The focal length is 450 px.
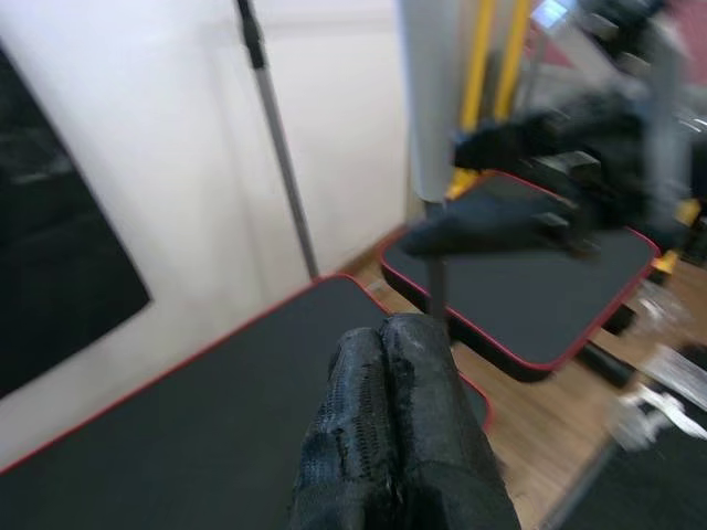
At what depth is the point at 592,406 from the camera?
0.91 meters

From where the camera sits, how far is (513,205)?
17.9cm

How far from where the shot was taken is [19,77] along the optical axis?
0.48 meters

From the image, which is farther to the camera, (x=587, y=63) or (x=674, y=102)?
(x=587, y=63)

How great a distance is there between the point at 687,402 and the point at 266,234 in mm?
899

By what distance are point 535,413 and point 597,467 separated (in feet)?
0.46

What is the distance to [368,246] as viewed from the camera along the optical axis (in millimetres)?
1159

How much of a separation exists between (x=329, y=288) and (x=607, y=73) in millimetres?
430

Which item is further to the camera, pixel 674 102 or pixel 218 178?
pixel 218 178

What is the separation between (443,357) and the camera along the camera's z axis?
3.18 inches

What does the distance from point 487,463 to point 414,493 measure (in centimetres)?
1.2

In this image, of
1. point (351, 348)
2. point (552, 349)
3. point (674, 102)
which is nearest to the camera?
point (351, 348)

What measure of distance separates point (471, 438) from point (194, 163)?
0.73m

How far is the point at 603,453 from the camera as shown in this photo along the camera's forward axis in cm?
84.8

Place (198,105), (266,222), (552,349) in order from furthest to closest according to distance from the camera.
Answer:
(266,222)
(198,105)
(552,349)

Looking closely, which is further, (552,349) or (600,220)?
(552,349)

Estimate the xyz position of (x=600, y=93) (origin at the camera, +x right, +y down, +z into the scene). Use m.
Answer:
(0.101, -0.072, 0.187)

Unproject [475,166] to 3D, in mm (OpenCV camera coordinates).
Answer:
(60, -51, 231)

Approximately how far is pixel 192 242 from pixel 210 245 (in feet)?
0.12

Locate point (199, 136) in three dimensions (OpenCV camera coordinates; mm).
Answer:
(-253, -201, 701)

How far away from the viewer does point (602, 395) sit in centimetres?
91.8

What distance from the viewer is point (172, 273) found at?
2.569ft

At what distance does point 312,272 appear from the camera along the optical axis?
2.732ft
